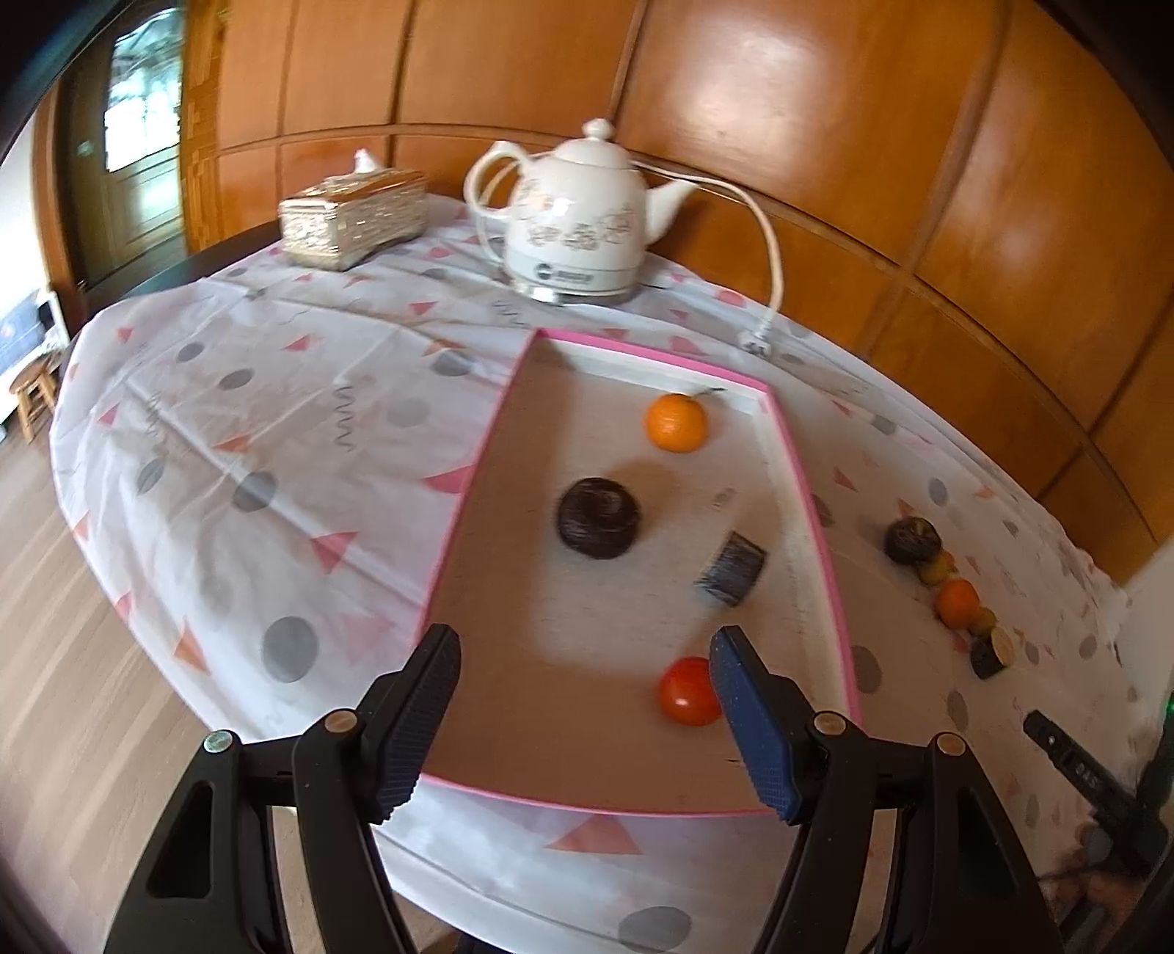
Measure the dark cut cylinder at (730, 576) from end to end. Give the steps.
Real size ≈ 3.2 cm
Edges: (716, 598), (753, 543)
Size in pixels = √((753 - 716)² + (598 - 543)²) = 66 px
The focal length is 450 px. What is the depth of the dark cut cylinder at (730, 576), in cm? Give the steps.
Distance = focal length · real size / size in pixels = 450 · 3.2 / 66 = 21.8 cm
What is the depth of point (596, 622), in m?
0.201
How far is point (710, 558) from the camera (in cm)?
23.8
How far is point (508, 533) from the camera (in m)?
0.222
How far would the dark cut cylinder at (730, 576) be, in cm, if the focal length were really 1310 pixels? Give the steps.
Distance = focal length · real size / size in pixels = 1310 · 3.2 / 66 = 63.5 cm
